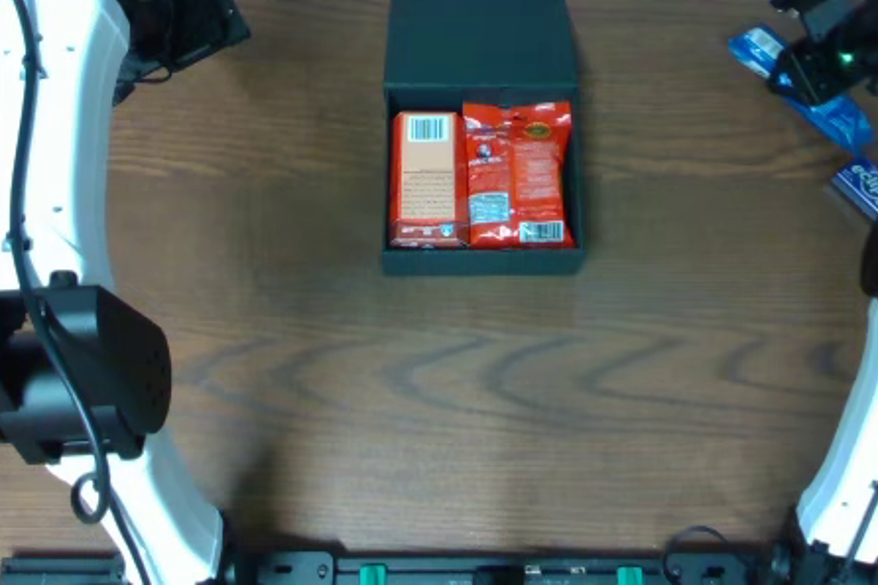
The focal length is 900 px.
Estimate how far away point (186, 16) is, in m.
0.695
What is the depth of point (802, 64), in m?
0.884
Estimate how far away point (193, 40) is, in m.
0.695
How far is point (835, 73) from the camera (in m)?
0.876
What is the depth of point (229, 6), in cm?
71.8
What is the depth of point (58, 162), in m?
0.467
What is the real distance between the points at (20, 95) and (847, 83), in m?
0.741
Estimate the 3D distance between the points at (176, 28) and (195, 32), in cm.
2.3
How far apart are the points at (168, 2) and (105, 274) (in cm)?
25.6
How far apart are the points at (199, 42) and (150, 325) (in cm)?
27.1
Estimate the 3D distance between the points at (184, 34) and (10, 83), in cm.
22.7
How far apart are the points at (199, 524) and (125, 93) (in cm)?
35.0
